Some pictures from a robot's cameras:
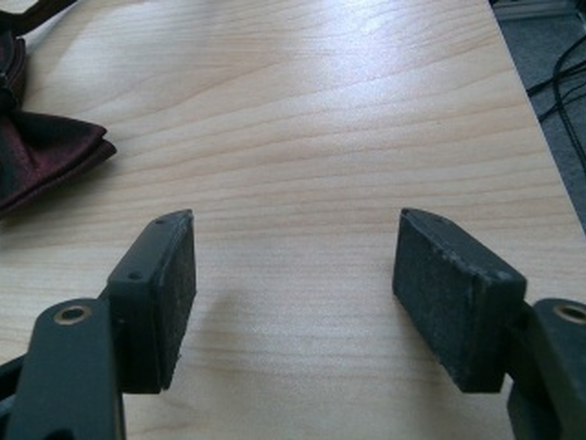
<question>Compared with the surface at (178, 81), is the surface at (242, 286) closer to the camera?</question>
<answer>yes</answer>
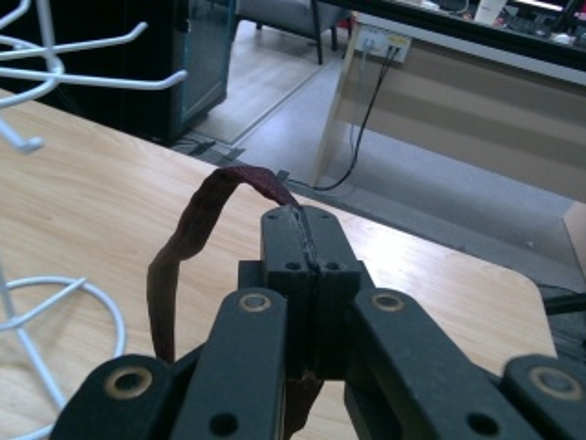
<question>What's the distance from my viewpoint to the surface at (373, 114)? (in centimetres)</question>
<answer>about 149.2 centimetres</answer>
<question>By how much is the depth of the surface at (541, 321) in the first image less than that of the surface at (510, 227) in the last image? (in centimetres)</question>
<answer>178.4 centimetres</answer>
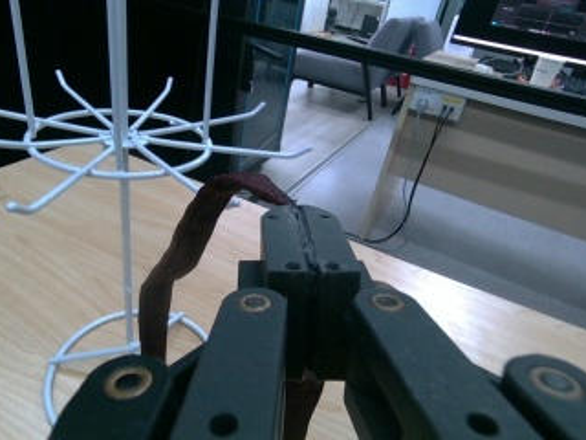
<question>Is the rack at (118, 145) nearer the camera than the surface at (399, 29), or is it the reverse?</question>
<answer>the rack at (118, 145)</answer>
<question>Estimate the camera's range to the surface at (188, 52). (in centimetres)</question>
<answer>about 133.7 centimetres</answer>
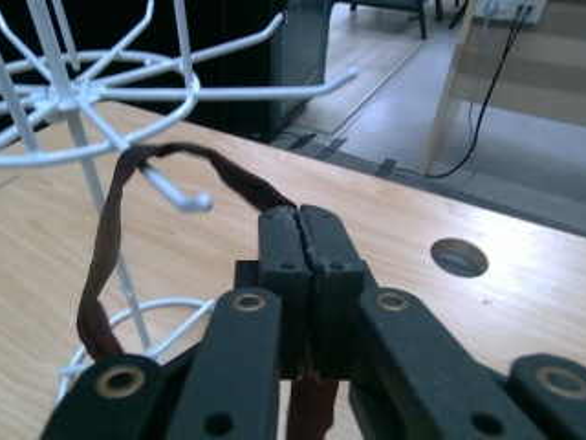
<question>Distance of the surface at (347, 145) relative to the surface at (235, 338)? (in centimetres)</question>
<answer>about 183.3 centimetres</answer>
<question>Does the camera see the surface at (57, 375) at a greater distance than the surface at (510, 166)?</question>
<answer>no</answer>
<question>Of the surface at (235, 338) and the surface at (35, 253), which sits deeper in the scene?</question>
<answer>the surface at (35, 253)</answer>
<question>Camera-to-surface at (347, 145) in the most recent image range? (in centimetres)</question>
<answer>about 184.1 centimetres</answer>
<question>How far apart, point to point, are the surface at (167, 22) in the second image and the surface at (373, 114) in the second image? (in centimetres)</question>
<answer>about 79.6 centimetres</answer>
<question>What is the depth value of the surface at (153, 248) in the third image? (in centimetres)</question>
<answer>about 46.0 centimetres</answer>
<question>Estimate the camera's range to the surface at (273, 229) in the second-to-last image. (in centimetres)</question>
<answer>about 10.1 centimetres</answer>
